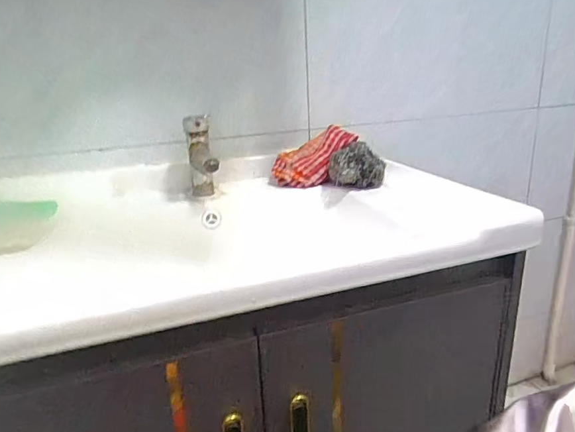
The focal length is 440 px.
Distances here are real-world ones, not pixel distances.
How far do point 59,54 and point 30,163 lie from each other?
0.267 metres

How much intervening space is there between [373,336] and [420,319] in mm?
61

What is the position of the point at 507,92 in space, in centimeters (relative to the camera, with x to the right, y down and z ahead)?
(52.6, -29.5, 103.2)

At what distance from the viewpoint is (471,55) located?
94.5cm

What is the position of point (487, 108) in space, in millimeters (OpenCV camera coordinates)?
(483, -257, 1042)

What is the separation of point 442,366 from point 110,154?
2.049 ft

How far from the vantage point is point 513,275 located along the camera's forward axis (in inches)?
20.86

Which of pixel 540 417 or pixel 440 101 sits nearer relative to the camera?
pixel 540 417

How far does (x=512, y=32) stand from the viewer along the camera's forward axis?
96.4 cm

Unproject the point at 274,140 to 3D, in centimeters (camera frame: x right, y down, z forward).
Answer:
(-2.5, -15.1, 86.7)

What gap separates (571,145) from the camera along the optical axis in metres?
1.156

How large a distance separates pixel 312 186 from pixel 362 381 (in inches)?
14.07

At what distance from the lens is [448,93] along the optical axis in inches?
38.27

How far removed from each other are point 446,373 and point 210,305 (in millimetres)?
336

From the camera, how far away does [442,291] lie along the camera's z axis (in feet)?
1.698

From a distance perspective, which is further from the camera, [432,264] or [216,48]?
[216,48]

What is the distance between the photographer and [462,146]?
1107mm

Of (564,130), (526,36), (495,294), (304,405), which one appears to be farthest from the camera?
(564,130)

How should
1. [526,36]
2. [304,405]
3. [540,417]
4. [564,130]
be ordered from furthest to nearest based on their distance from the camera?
[564,130] > [526,36] > [304,405] > [540,417]

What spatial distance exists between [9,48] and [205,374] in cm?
69.1

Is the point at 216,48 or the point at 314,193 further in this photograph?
the point at 216,48

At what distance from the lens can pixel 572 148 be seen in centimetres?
115.9

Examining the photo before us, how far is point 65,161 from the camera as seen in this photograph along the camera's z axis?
74.5 cm
